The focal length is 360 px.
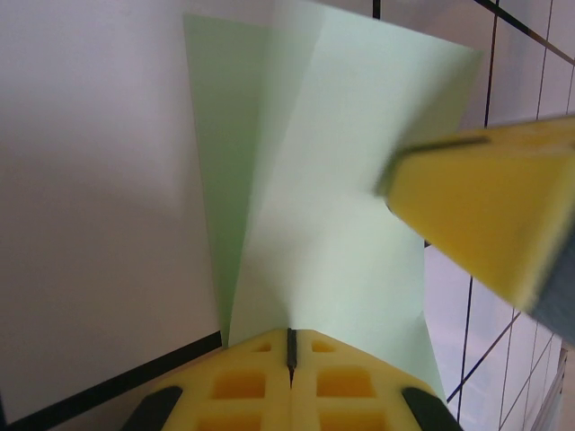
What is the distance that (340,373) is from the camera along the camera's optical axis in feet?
0.234

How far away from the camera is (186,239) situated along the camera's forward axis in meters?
0.071

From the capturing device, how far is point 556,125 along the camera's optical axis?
0.099m

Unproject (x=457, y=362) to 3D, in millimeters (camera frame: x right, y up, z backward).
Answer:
(97, -82, -199)

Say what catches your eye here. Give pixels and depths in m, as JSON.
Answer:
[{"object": "sheet", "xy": [341, 197], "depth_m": 0.104}]

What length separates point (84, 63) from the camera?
0.055m

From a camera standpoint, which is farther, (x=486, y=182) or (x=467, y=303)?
(x=467, y=303)

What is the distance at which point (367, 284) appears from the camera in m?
0.120

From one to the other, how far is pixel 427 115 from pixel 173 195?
0.338 ft

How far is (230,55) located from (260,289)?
0.174 feet

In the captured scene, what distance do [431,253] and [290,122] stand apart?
99 millimetres

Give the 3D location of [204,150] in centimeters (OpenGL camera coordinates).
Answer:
(-1.6, 1.3, -7.1)

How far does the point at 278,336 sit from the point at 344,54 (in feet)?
0.247

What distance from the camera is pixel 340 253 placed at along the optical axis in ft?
0.351

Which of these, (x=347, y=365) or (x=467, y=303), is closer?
(x=347, y=365)

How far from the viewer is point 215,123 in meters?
0.072

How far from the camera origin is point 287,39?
8.1 centimetres

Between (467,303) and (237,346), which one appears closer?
(237,346)
